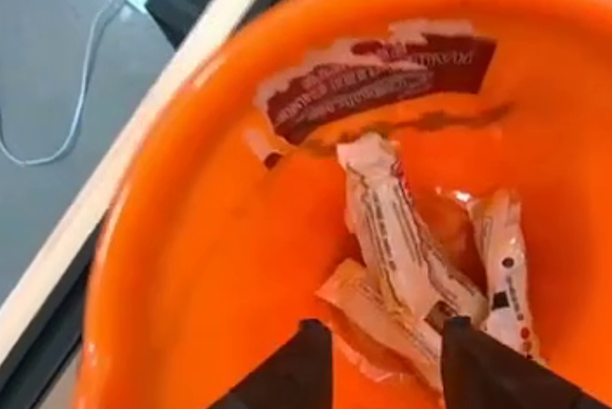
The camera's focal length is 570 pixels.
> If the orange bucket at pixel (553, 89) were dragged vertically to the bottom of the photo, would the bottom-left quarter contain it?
no
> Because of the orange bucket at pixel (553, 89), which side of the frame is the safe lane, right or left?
left
